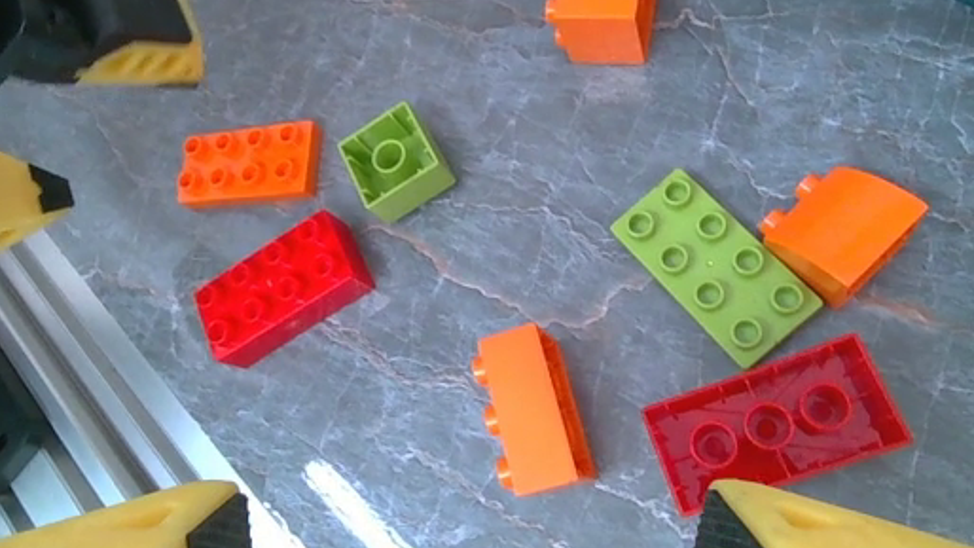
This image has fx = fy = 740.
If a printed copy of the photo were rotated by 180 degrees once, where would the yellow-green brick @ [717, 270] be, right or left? left
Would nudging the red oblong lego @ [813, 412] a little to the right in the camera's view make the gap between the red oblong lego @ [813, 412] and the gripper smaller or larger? larger
